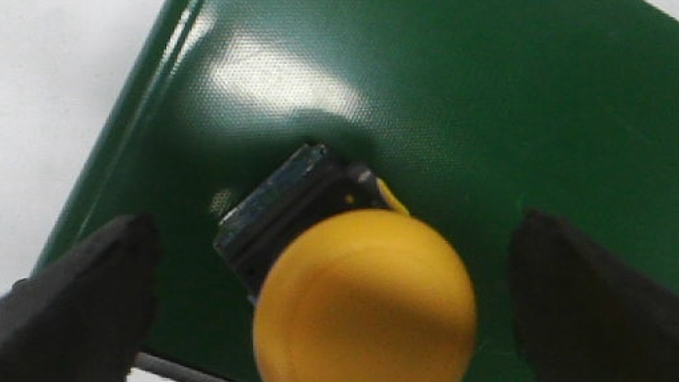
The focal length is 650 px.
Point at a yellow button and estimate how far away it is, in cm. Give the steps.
Pixel: (365, 317)
Edges: (254, 325), (475, 325)
Apparent size = 475 - 254 = 221 px
Actual size ≈ 4.1 cm
Distance = focal length × actual size / apparent size = 650 × 4.1 / 221 = 12.1 cm
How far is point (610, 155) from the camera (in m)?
0.201
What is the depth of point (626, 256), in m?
0.206
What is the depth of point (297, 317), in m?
0.114
